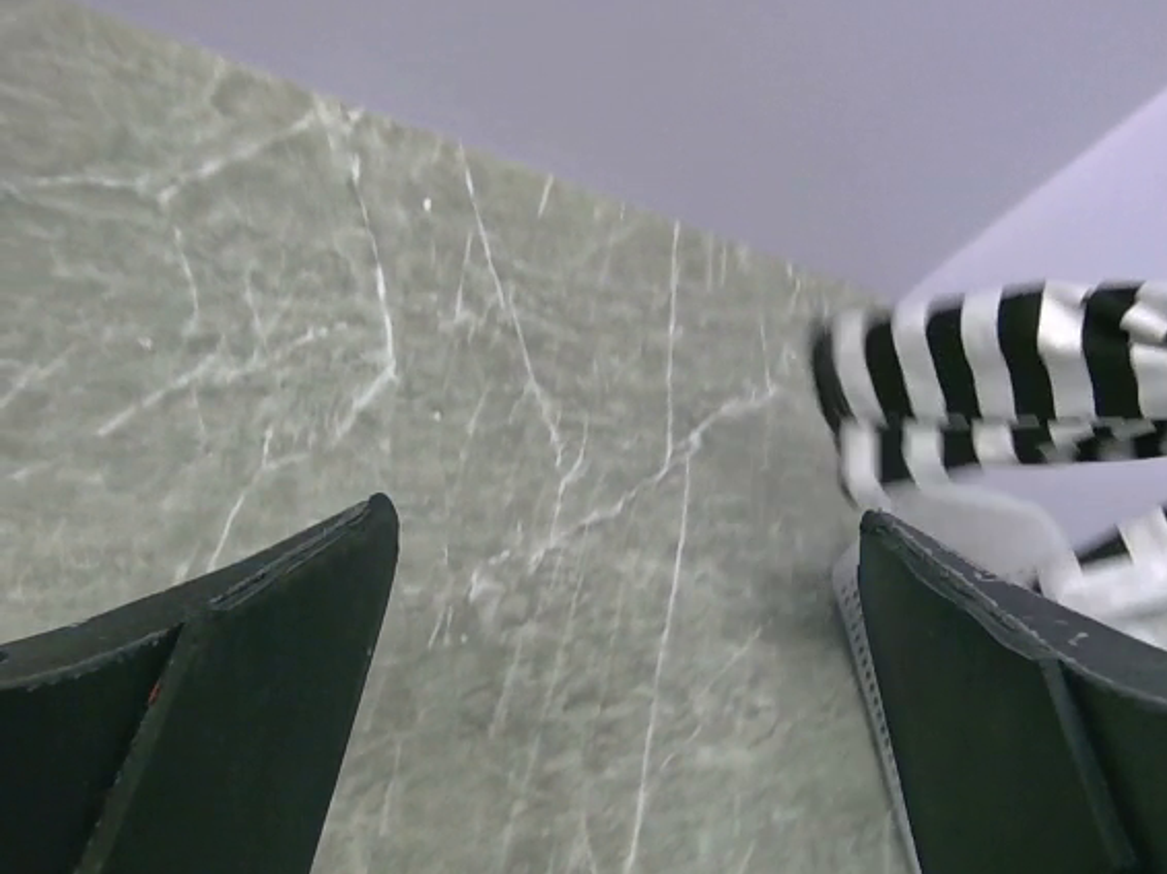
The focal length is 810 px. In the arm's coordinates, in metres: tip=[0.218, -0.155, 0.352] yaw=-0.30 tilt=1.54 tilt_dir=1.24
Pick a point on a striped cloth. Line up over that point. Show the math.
Striped cloth: at (1038, 374)
Going straight down, the gripper lands at: (229, 826)
Offset right in the image ≈ 0.273 m
Offset up in the image ≈ 0.202 m
Image right, in the arm's axes = (cos(yaw), sin(yaw)) = (cos(-0.30), sin(-0.30)) = (0.955, -0.296)
Image up, in the arm's axes = (-sin(yaw), cos(yaw)) = (0.296, 0.955)
Move = offset right * image right + offset up * image up = 0.273 * (0.955, -0.296) + 0.202 * (0.296, 0.955) = (0.321, 0.112) m
Goal = tip + move = (0.218, -0.155) + (0.321, 0.112) = (0.539, -0.043) m
Distance to move = sqrt(0.321^2 + 0.112^2) = 0.340 m
Lined up already (within 0.02 m)? 0.340 >= 0.02, so no
